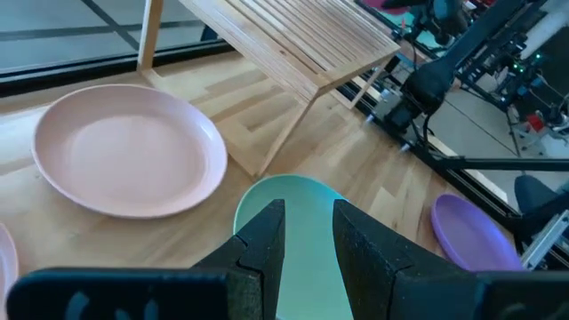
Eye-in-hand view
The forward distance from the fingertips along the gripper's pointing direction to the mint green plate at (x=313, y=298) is 156mm.
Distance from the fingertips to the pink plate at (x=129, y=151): 304mm.
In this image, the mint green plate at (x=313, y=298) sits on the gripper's right.
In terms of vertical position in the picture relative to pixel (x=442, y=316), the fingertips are further up.
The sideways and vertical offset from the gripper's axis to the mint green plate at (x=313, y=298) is 20mm right and 199mm down.
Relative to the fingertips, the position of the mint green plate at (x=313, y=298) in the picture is lower.
